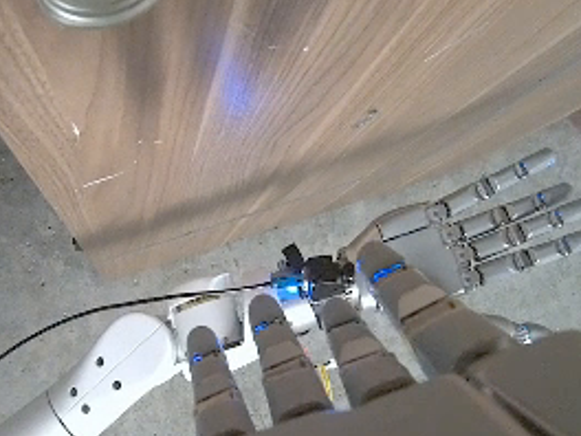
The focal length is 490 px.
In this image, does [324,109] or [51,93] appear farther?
[324,109]

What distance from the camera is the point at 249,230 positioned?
827mm

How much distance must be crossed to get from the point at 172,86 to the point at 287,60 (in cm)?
6.3

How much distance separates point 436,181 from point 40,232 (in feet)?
2.474

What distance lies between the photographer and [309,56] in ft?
0.906

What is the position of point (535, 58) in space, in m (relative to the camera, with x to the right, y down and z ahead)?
(0.188, -0.113, 0.459)

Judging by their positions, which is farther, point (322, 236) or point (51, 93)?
point (322, 236)

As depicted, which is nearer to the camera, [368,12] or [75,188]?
[368,12]

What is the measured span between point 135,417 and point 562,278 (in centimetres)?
82.7

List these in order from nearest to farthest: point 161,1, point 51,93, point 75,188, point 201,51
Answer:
point 161,1
point 51,93
point 201,51
point 75,188

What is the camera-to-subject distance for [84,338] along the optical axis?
0.775 metres

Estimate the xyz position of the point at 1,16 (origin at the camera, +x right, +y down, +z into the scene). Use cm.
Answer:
(-9.3, -5.9, 15.0)

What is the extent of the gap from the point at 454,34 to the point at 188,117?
16.5 centimetres

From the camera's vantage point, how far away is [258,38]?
0.235m

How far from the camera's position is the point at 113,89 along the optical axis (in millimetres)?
220

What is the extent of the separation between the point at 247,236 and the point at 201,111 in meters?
0.621

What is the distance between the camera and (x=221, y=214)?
60.5cm

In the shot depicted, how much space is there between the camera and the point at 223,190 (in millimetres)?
484

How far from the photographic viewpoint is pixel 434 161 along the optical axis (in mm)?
808

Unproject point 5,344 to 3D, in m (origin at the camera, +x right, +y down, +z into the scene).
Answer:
(-0.484, 0.195, 0.737)

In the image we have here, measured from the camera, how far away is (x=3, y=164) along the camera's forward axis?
2.574 feet

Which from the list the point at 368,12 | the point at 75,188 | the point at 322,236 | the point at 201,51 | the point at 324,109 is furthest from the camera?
the point at 322,236

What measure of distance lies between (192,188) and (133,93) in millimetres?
204
